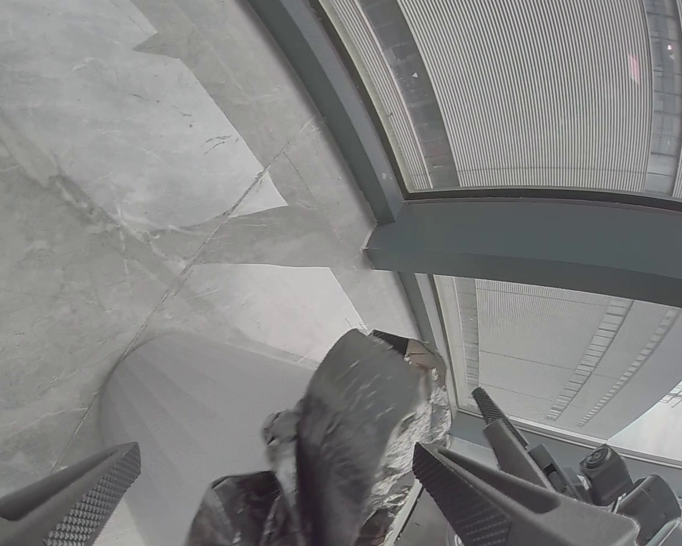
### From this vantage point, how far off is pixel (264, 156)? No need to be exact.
Pixel (264, 156) sits about 38 cm away.

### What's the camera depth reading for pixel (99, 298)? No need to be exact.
Approximately 21 cm.

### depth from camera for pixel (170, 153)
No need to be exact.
Close to 27 cm.

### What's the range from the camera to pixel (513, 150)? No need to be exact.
It's roughly 48 cm from the lens.

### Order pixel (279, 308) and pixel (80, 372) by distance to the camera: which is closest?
It looks like pixel (80, 372) is nearer.

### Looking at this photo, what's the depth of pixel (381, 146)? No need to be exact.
55 cm from the camera.

